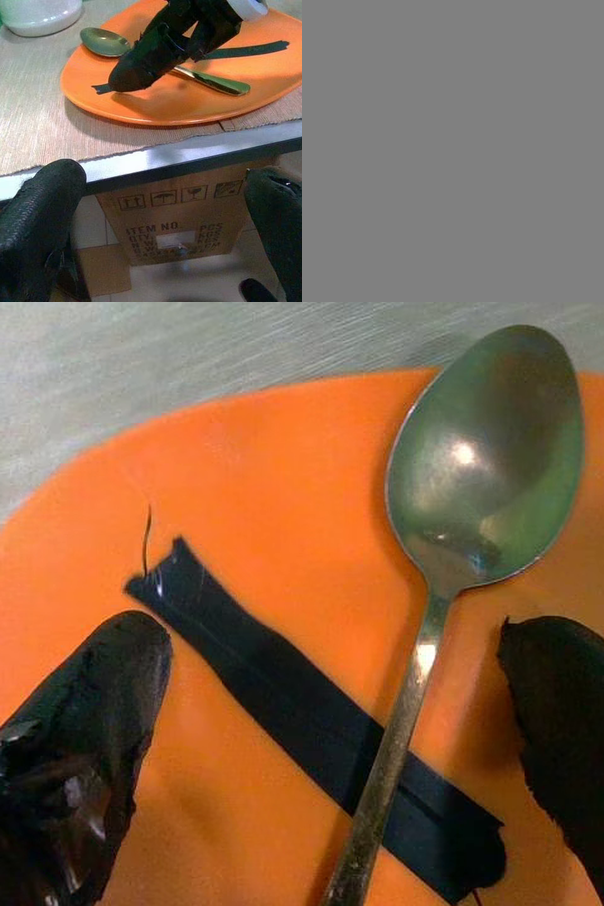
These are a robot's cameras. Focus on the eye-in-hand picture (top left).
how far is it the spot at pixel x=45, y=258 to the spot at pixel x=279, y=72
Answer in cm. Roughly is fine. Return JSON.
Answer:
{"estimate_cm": 23}
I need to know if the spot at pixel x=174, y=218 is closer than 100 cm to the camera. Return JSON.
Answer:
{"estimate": true}
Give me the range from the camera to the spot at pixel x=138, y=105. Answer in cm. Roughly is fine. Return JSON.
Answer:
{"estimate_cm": 20}
